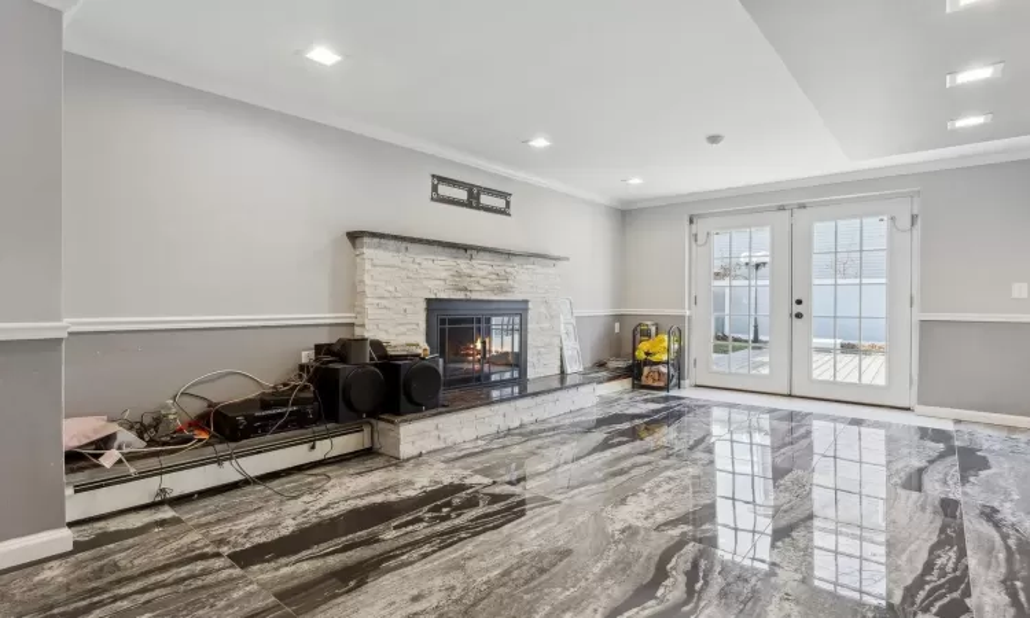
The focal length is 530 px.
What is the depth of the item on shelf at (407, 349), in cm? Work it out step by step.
Endpoints: (385, 349), (429, 349)
Real size ≈ 32.1 cm
Size in the image = 429 − 385 = 44 px
Depth = focal length × real size / size in the image = 530 × 32.1 / 44 = 386.7 cm
